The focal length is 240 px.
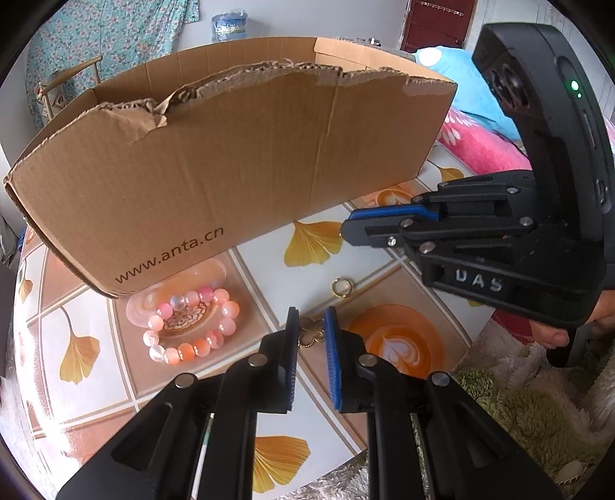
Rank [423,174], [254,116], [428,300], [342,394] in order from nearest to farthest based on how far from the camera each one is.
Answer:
[342,394], [254,116], [428,300], [423,174]

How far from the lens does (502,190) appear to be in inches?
3.85

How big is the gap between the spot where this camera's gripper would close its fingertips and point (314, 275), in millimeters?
30

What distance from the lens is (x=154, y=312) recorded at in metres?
0.123

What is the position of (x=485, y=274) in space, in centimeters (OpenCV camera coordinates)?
(6.1, 0.6, 6.5)

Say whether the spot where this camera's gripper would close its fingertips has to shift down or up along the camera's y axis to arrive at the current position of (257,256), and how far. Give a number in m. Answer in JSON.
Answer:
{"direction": "up", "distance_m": 0.036}

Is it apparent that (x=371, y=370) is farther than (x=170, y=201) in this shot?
No

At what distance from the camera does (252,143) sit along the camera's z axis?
0.099m

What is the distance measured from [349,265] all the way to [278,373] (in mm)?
96

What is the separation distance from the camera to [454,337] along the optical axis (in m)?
0.129

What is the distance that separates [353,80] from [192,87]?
7.8 cm

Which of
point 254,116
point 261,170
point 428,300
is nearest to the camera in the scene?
point 254,116

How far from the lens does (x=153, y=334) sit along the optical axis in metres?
0.110

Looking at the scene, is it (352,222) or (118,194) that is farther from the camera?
(352,222)

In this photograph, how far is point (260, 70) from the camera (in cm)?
7.0

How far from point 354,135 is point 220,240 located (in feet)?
0.350

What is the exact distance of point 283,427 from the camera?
3.80 inches

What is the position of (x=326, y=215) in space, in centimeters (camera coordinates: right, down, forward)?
(1.4, -3.3, 17.8)

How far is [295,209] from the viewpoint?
0.523 ft

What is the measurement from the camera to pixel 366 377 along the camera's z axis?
72mm

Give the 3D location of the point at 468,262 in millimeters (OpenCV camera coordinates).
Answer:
(57, 1, 70)

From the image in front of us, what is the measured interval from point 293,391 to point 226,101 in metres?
0.113

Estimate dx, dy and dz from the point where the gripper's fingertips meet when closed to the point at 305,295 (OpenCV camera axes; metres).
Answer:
(-0.001, -0.013, 0.010)

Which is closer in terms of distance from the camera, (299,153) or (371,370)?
(371,370)

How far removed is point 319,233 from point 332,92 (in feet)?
0.317

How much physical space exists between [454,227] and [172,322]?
15.8 cm

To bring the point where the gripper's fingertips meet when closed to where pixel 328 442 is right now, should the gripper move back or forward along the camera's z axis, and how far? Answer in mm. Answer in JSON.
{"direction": "back", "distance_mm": 38}
